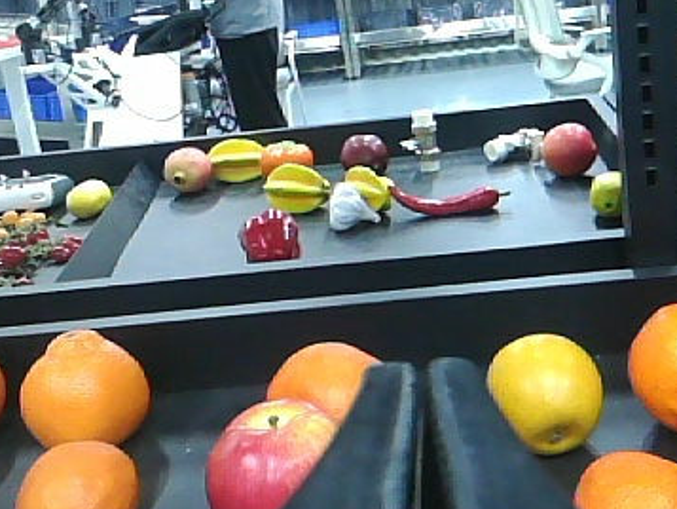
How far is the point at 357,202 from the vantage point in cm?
126.7

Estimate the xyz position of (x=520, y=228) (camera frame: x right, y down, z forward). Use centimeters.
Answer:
(23.2, -3.2, 118.4)

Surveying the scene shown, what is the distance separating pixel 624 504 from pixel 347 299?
376 mm

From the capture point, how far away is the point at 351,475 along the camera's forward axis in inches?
3.51

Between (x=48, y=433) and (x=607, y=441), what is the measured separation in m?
0.432

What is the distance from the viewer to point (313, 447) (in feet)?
1.968

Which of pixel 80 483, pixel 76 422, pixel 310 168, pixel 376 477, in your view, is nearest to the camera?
pixel 376 477

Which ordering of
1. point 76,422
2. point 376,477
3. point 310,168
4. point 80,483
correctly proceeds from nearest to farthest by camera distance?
point 376,477, point 80,483, point 76,422, point 310,168

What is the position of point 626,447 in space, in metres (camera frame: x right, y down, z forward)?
(0.210, 0.141, 0.680)

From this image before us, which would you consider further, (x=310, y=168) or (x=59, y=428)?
(x=310, y=168)

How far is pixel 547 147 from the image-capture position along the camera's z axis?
1.355 metres

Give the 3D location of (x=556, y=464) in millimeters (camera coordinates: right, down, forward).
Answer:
(157, 151, 674)

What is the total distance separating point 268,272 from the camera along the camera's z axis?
0.954 meters

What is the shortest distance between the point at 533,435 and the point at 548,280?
0.200m

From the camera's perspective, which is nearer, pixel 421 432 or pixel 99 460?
pixel 421 432

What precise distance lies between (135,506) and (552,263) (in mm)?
461

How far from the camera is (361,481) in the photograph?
0.088 meters

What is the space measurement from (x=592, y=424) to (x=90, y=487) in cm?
34.3

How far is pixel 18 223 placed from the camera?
1.492 meters

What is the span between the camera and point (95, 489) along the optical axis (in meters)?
0.633

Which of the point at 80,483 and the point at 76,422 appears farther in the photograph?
the point at 76,422

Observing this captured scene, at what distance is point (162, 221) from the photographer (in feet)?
4.739

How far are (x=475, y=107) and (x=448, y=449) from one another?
1498 millimetres
